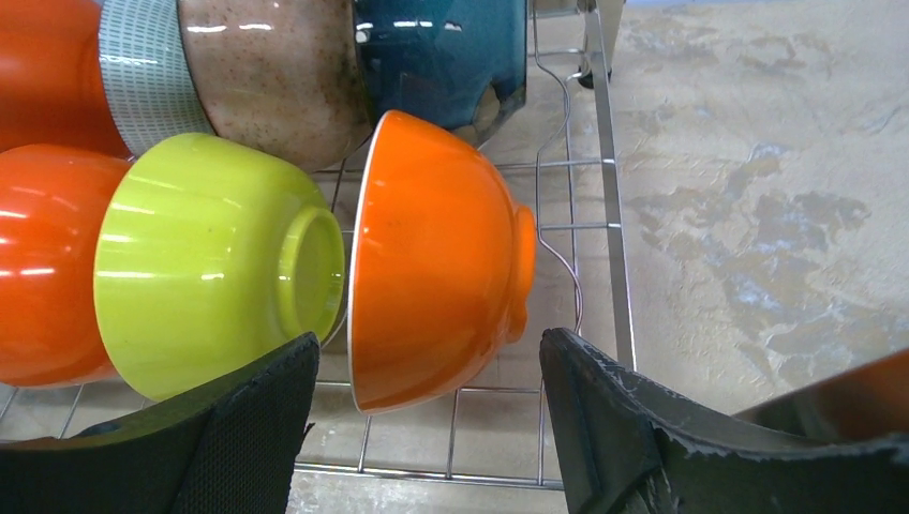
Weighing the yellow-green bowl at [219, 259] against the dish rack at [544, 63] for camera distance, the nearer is the yellow-green bowl.
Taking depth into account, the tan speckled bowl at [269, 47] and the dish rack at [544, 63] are 21.8 cm apart.
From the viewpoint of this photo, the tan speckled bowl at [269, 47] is 19.1 cm away.
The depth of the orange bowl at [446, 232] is 14.2 cm.
